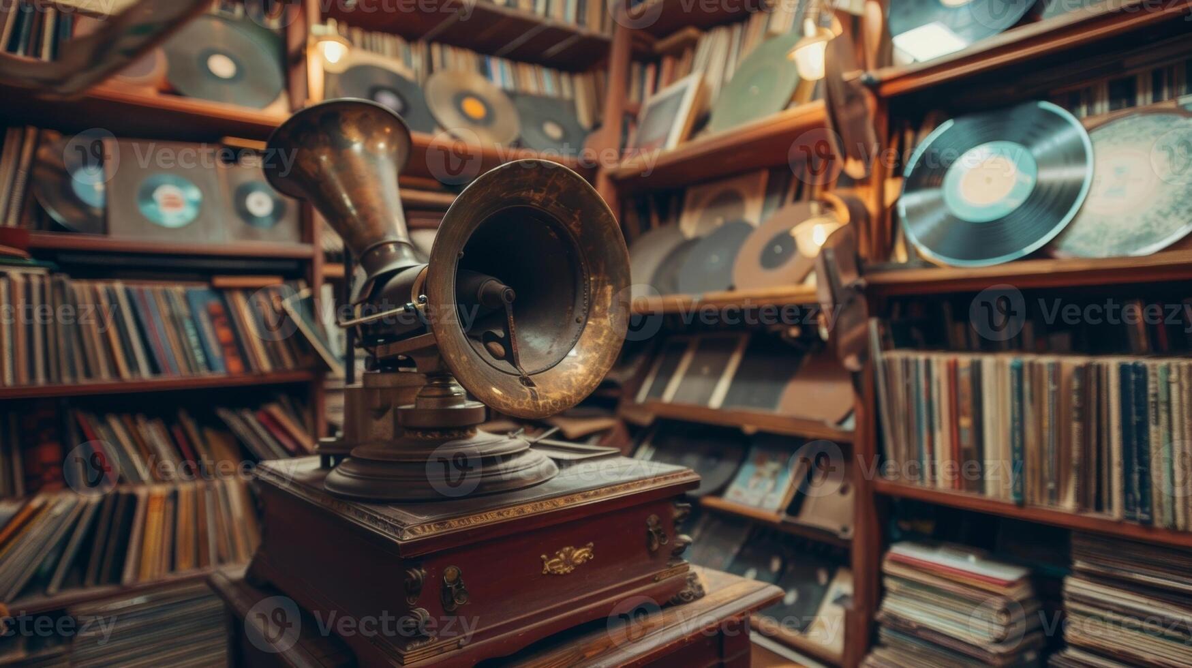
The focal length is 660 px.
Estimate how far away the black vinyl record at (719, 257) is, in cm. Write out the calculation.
Endpoints: (727, 221), (699, 294)
True size ≈ 27.2 cm
Size in the image = √((727 − 699)² + (294 − 221)²) = 78 px
Distance = focal length × true size / size in the image = 660 × 27.2 / 78 = 230.2 cm
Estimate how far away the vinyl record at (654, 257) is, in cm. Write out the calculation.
Endpoints: (673, 222), (634, 298)
True size ≈ 32.7 cm
Size in the image = √((673 − 634)² + (298 − 222)²) = 85 px
Distance = focal length × true size / size in the image = 660 × 32.7 / 85 = 253.9 cm
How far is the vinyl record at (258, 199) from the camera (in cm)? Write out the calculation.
Endpoints: (253, 153), (253, 242)
True size ≈ 28.3 cm
Size in the image = 242 − 153 = 89 px
Distance = focal length × true size / size in the image = 660 × 28.3 / 89 = 209.9 cm
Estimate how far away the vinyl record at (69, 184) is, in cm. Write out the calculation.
Endpoints: (79, 135), (79, 233)
True size ≈ 27.4 cm
Size in the image = 233 − 135 = 98 px
Distance = focal length × true size / size in the image = 660 × 27.4 / 98 = 184.5 cm
